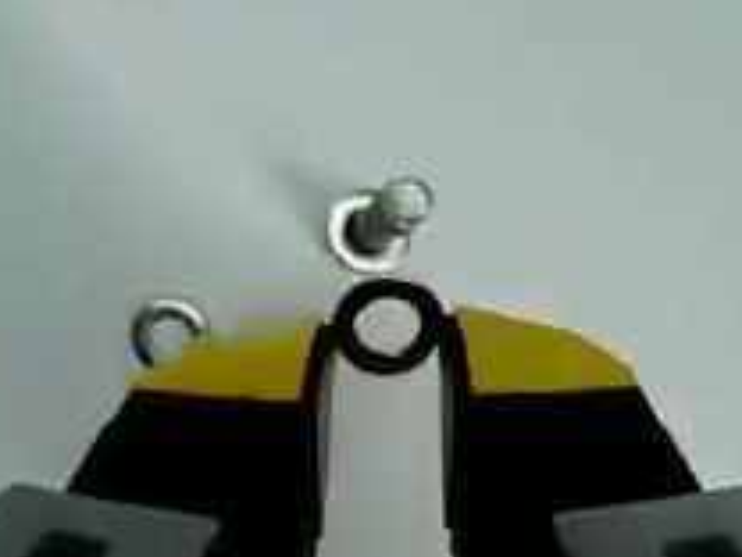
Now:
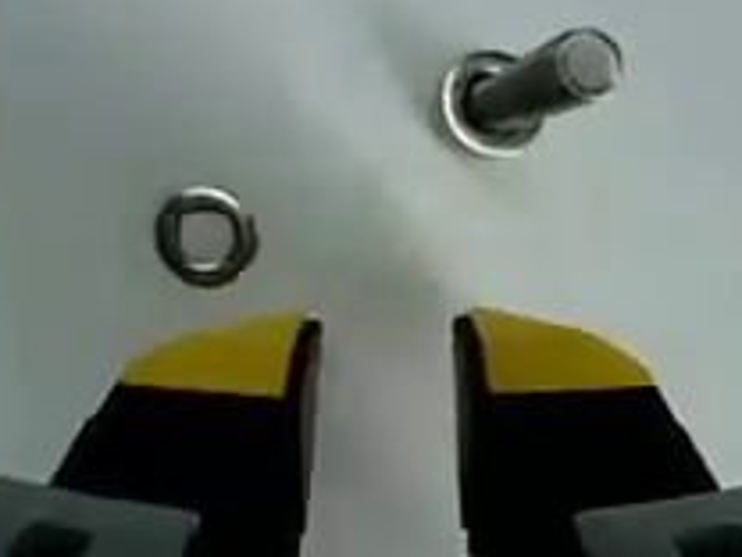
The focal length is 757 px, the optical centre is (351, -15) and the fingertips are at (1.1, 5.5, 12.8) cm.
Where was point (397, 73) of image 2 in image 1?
[298, 208]
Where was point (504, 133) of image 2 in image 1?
[376, 252]
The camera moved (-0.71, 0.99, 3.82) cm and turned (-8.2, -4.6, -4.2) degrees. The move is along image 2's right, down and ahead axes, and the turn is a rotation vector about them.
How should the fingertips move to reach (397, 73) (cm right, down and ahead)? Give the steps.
Match in image 1: (298, 208)
Lens distortion: too large to triangulate
Depth by eye ≈ 14.8 cm
Right of the camera = (x - centre x) * depth / focal length = (397 - 351) * 14.8 / 757 = 0.9 cm
Down from the camera = (y - centre y) * depth / focal length = (73 - (-15)) * 14.8 / 757 = 1.7 cm
From the fingertips = (right, down, depth) - fingertips = (0.9, 1.7, 14.8) - (1.1, 5.5, 12.8) = (-0.2, -3.8, 2.0) cm
Would closing now pinch that exact spot? no
